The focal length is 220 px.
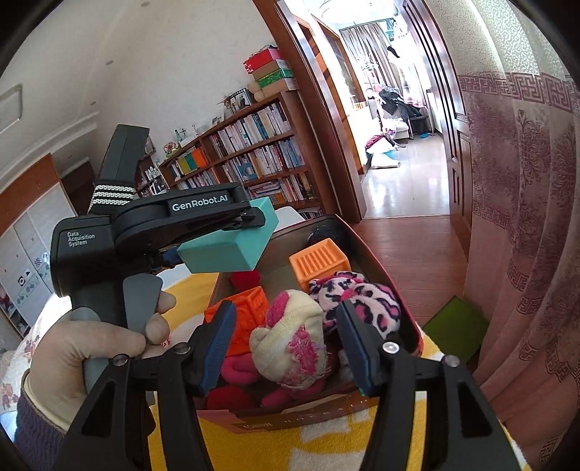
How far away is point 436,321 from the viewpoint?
68.1 centimetres

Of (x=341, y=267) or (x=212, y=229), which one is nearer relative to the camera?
(x=212, y=229)

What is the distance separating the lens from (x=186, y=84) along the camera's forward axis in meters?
1.493

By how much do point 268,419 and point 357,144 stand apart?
2.866 metres

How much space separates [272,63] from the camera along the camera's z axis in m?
1.010

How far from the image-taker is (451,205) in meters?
1.193

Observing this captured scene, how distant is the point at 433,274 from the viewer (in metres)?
1.004

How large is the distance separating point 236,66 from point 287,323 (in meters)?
1.834

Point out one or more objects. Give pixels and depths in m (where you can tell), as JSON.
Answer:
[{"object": "leopard-print plush", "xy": [357, 300]}, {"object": "red container", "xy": [394, 290], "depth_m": 0.147}, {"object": "curtain", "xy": [525, 217]}]

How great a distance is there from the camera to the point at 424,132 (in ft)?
10.557

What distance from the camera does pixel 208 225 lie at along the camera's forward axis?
14.2cm

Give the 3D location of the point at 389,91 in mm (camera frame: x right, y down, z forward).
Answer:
(2037, -3036, 3204)

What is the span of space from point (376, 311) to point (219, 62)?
1.975 metres

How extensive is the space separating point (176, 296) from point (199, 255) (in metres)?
0.278

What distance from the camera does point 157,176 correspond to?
2261 mm

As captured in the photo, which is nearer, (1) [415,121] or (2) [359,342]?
(2) [359,342]

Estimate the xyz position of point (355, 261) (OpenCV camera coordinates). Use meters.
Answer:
(0.090, 0.018, 0.279)

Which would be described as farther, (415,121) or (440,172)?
(415,121)
